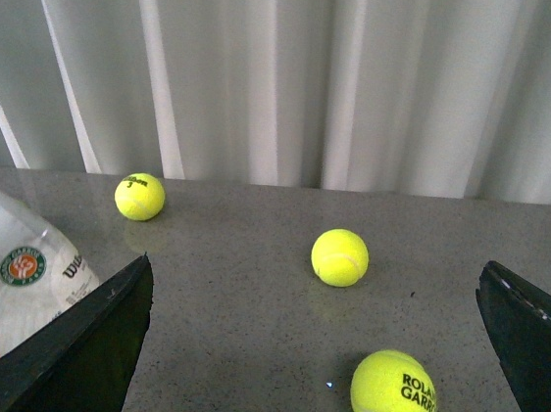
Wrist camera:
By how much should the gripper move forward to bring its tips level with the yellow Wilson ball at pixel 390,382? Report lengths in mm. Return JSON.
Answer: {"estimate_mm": 105}
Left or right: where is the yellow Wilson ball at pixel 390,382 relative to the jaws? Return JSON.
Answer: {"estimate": "right"}
